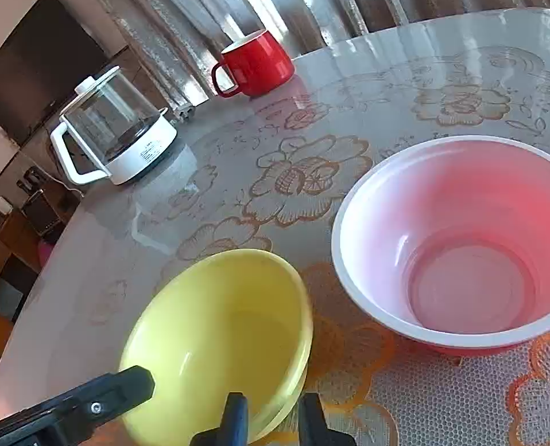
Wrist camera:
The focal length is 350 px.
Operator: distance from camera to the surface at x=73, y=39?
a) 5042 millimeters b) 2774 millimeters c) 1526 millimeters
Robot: c) 1526 millimeters
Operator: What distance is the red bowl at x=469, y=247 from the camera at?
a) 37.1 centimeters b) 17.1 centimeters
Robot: b) 17.1 centimeters
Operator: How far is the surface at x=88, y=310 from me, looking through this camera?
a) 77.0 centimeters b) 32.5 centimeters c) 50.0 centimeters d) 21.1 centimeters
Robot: b) 32.5 centimeters
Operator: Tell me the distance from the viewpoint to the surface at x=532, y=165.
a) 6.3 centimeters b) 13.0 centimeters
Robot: b) 13.0 centimeters
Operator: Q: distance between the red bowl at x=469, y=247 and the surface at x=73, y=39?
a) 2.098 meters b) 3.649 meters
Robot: a) 2.098 meters
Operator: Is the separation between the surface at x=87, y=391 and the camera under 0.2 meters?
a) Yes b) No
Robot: a) Yes
